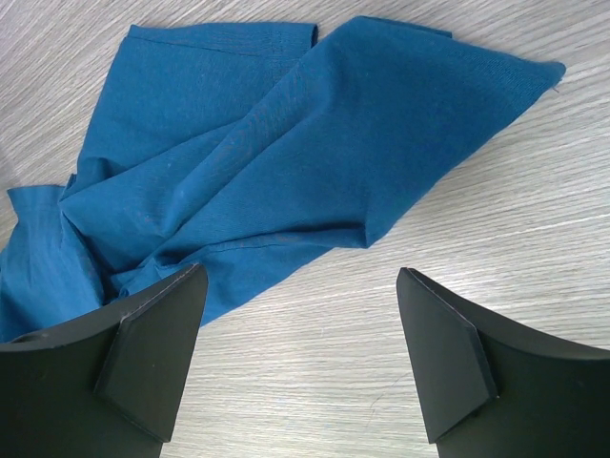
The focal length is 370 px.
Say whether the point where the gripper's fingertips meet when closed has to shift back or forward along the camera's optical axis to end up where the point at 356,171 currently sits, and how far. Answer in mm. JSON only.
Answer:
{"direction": "forward", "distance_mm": 54}

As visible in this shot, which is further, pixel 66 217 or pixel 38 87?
pixel 38 87

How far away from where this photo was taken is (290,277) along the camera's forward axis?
0.260 meters

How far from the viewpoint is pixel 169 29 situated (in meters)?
0.243

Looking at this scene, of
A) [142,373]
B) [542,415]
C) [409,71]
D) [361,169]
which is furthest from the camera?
[361,169]

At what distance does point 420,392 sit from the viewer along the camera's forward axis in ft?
0.392

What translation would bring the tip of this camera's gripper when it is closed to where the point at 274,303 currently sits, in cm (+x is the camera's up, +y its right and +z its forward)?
(-3.7, -2.1, 12.4)

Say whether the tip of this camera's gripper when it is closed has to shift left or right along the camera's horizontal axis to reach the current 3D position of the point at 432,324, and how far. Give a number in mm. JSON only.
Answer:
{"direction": "right", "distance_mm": 40}

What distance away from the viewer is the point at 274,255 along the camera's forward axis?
0.242 m

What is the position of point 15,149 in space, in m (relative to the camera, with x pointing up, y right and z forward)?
(0.077, -0.284, 0.361)

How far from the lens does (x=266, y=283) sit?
259 millimetres

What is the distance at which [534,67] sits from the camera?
156 millimetres

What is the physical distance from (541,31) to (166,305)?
0.613 ft

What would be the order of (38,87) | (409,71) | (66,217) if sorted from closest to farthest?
(409,71)
(66,217)
(38,87)

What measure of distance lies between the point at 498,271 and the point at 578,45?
10.9 centimetres

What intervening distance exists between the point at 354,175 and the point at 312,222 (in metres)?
0.039

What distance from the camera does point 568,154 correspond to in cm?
16.9

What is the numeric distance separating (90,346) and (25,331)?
1.330 ft

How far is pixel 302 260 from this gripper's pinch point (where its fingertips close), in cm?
8.9

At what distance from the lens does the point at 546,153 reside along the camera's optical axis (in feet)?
0.567

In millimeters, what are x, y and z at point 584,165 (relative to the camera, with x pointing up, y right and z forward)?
(29, 127, 168)

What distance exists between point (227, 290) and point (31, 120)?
0.250 meters

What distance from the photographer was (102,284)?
284 millimetres

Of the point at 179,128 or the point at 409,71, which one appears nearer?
the point at 409,71

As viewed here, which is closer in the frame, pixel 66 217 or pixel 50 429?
pixel 50 429

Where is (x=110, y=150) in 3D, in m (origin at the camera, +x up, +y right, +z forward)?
(0.055, -0.139, 0.262)

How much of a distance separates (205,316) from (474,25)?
0.825ft
